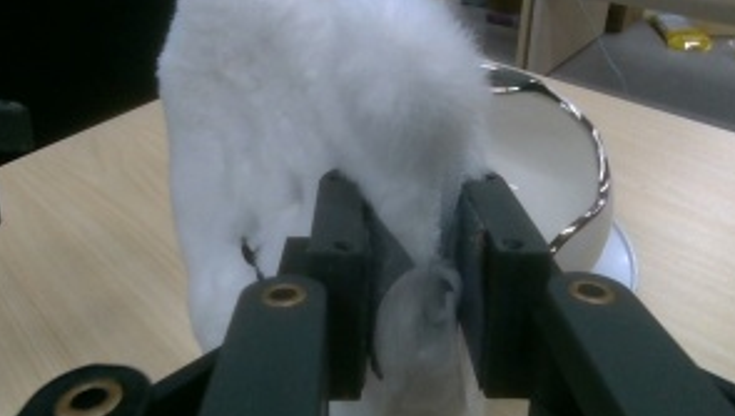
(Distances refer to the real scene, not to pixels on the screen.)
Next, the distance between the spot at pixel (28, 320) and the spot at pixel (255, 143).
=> 0.257 metres
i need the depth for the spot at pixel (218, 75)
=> 0.144 metres
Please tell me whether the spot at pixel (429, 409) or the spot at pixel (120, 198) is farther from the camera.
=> the spot at pixel (120, 198)
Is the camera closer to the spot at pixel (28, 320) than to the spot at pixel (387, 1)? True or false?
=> false
